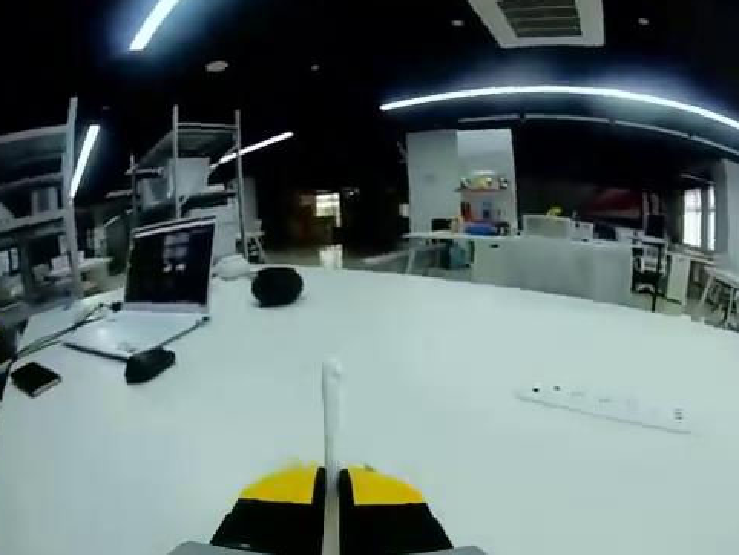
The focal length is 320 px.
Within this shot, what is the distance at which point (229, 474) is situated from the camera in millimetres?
231

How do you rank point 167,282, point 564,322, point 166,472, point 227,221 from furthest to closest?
point 227,221 > point 167,282 > point 564,322 > point 166,472

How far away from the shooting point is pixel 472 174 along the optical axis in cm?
376.3

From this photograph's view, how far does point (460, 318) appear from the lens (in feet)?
2.168

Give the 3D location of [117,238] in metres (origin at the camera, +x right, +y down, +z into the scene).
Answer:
(-4.432, -0.851, 4.480)

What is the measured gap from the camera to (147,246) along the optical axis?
0.742 m

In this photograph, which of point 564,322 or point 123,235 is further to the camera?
point 123,235

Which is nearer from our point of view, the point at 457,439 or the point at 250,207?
the point at 457,439

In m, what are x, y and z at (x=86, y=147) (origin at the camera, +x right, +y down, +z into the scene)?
(-3.808, -2.004, 2.955)

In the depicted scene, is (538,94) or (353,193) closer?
(538,94)

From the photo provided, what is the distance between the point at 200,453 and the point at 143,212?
3.419m

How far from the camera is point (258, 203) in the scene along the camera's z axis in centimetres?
541.0

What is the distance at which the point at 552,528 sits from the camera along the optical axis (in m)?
0.162

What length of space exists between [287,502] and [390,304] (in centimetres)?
70.8

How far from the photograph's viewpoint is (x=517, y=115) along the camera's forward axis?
4196 millimetres

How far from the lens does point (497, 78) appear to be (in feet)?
9.503

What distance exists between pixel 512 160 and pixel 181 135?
11.549 feet

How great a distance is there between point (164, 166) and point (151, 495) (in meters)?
2.975

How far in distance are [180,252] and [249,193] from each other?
5.080m

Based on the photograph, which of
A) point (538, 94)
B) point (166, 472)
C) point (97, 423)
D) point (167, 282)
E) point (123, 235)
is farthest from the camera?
point (123, 235)

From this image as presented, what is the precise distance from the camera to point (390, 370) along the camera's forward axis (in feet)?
1.452

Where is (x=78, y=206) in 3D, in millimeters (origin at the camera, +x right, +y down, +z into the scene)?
(-5161, -1525, 4020)

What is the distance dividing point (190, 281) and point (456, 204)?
16.311ft
